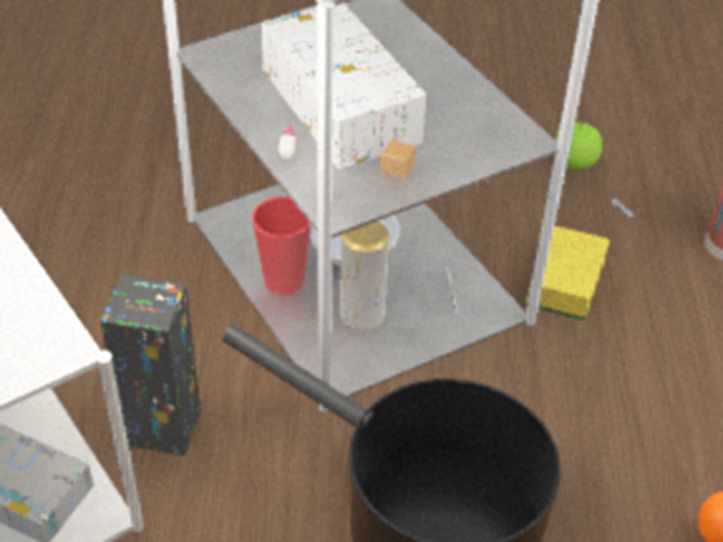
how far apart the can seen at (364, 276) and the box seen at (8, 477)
0.44 meters
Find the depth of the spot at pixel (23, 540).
1.17 meters
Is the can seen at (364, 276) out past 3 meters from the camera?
Nope
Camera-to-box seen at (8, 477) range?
1.18 meters
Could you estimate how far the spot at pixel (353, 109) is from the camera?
1.18 meters
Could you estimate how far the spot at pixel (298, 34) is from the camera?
1.27 meters
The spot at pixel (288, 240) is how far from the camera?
1.36 meters
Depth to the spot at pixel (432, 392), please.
1.21 meters
